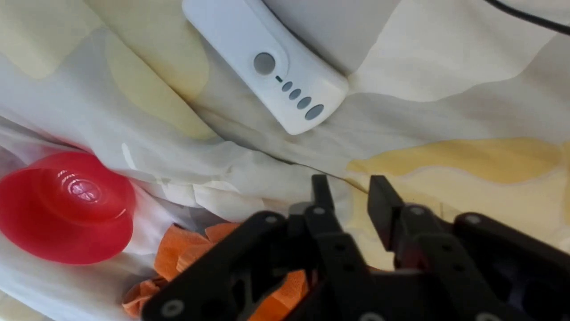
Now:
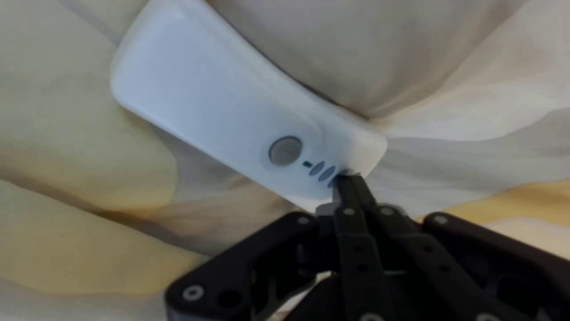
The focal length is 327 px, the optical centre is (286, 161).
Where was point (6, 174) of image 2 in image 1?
[128, 47]
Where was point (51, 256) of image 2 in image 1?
[139, 89]
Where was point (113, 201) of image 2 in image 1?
[174, 77]
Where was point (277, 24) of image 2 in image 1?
out of view
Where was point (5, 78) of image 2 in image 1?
out of view
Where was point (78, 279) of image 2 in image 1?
[148, 106]
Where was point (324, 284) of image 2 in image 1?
on the gripper
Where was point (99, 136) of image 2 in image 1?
[174, 35]
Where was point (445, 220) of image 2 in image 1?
on the gripper
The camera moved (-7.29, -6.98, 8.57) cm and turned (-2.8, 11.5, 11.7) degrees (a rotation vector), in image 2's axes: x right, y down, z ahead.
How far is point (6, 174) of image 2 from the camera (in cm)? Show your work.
Match in image 1: (128, 47)
Lens distortion: small
Without the rotation = (128, 47) rotated by (2.8, -11.5, -11.7) degrees = (7, 59)
Shift in y = 59 − 174 = -115 px
Pixels from centre = 59 − 161 = -102 px
Depth = (focal length × move down − pixels from centre × move ahead) / shift = (327 × (-6.98) − (-102) × 8.57) / (-115) = (-2282.46 − (-874.14)) / (-115) = -1408.32 / (-115) = 12.2 cm
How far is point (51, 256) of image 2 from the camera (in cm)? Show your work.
Match in image 1: (139, 89)
Lens distortion: small
Without the rotation = (139, 89) rotated by (2.8, -11.5, -11.7) degrees = (33, 105)
Shift in y = 105 − 256 = -151 px
Pixels from centre = 105 − 161 = -56 px
Depth = (focal length × move down − pixels from centre × move ahead) / shift = (327 × (-6.98) − (-56) × 8.57) / (-151) = (-2282.46 − (-479.92)) / (-151) = -1802.54 / (-151) = 11.9 cm
